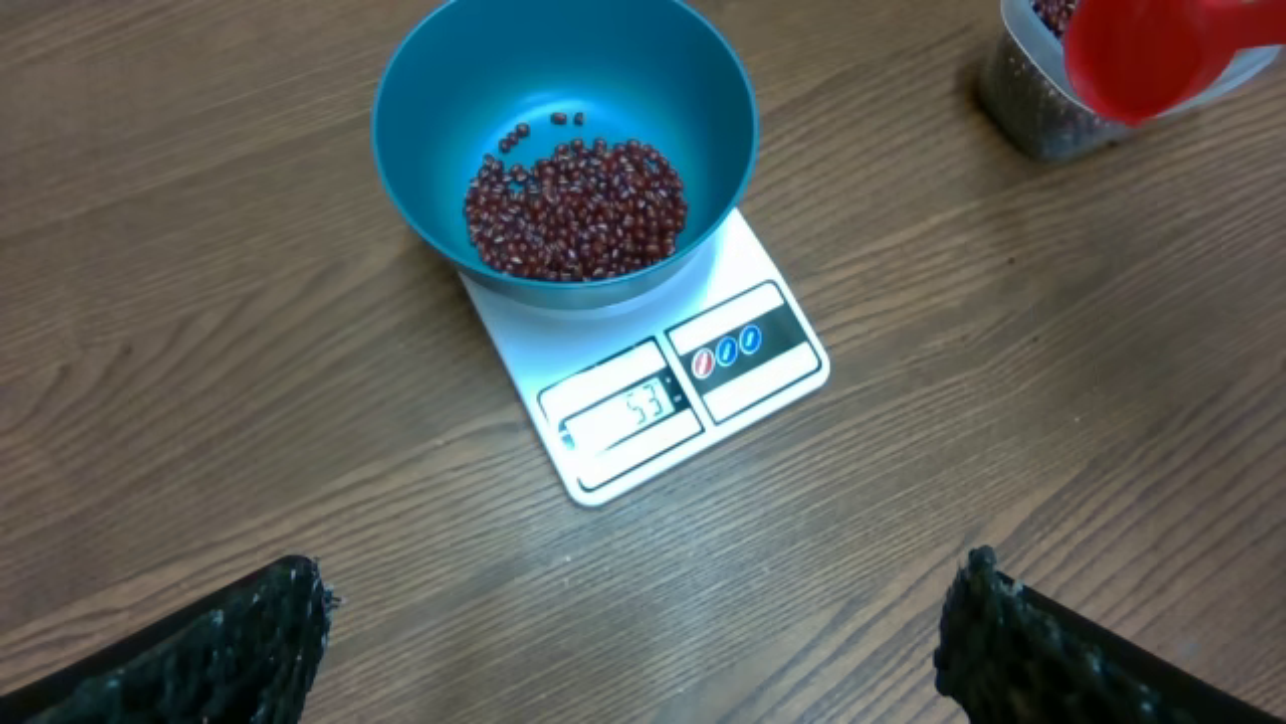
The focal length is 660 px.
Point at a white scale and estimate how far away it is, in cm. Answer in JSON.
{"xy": [654, 373], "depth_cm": 33.3}
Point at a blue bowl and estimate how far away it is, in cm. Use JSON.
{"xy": [503, 63], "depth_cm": 33.4}
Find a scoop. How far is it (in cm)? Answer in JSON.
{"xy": [1150, 49], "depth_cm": 27.5}
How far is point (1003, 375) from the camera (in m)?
0.366
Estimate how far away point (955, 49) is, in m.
0.447
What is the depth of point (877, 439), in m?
0.349
